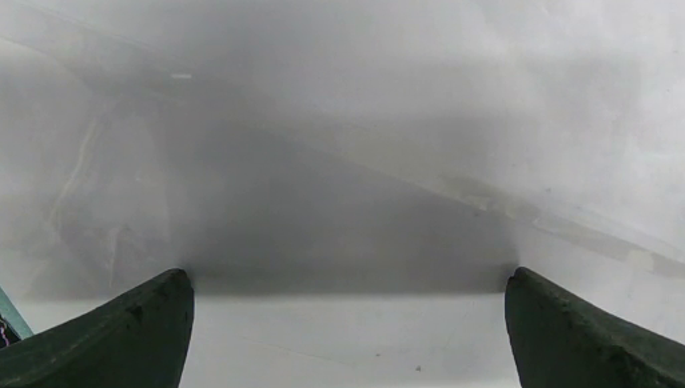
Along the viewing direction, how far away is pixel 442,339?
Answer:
6.4 in
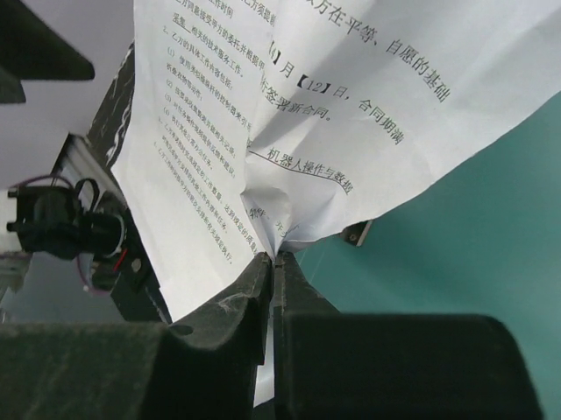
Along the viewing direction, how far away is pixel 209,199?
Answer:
7.6 in
